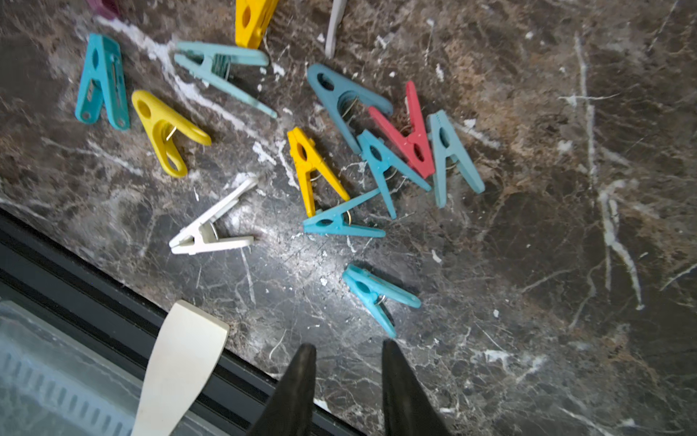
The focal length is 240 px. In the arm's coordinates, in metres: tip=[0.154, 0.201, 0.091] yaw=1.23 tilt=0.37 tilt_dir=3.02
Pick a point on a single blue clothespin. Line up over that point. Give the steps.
Single blue clothespin: at (378, 296)
Going straight down, the gripper lands at: (357, 284)
Gap right in the image ≈ 0.015 m
Gap up in the image ≈ -0.012 m
Image right, in the arm's axes = (cos(yaw), sin(yaw)) = (cos(1.23), sin(1.23)) = (0.334, 0.942)
Image up, in the arm's axes = (-sin(yaw), cos(yaw)) = (-0.942, 0.334)
Move = gap right × image right + gap up × image up = 0.015 × (0.334, 0.942) + (-0.012) × (-0.942, 0.334) = (0.016, 0.010) m
New position = tip + move = (0.154, 0.201) + (0.016, 0.010) = (0.170, 0.211) m
Length of the move = √(0.016² + 0.010²) = 0.019 m
Already lined up (within 0.02 m)? 0.019 < 0.02, so yes
